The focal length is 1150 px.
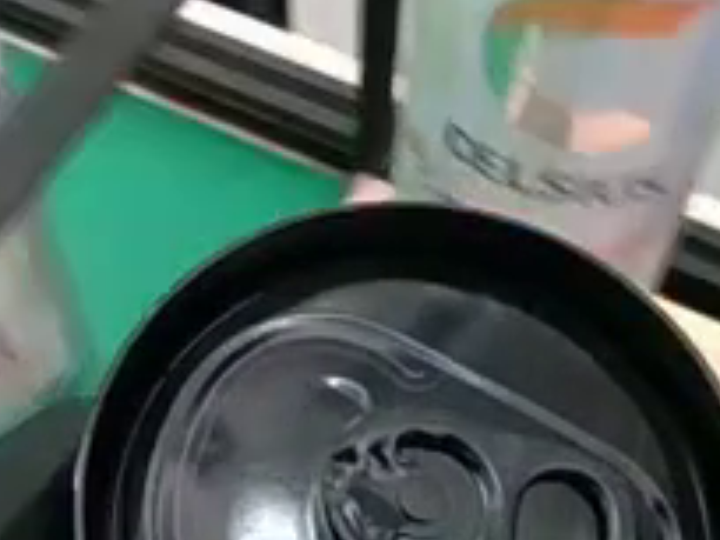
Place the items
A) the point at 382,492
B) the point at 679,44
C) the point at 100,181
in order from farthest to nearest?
the point at 100,181
the point at 679,44
the point at 382,492

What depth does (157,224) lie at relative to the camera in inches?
13.67

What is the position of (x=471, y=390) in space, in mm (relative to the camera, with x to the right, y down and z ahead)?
(9, 10, 95)

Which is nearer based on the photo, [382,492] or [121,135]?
[382,492]

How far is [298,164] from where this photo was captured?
36.0 centimetres

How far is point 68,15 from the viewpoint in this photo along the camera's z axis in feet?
1.233

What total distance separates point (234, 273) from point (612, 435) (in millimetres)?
34

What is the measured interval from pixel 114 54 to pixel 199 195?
203 mm

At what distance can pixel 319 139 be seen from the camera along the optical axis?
13.98 inches

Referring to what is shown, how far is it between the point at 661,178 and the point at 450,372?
0.102 metres

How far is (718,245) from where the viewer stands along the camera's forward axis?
0.337m

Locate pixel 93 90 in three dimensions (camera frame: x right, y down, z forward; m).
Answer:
(-0.035, -0.023, 0.147)

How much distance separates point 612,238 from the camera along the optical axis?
0.197m

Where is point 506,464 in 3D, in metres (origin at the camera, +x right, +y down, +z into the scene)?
(0.011, 0.015, 0.090)

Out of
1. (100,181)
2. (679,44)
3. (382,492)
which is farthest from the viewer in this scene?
(100,181)

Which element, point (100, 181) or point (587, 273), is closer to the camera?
point (587, 273)

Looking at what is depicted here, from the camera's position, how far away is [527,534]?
0.089 m

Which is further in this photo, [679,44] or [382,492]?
[679,44]

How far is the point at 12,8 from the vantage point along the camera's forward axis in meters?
0.385

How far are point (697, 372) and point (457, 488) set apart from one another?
0.023 meters

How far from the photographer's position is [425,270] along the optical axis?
3.97 inches

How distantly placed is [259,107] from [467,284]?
0.879 ft
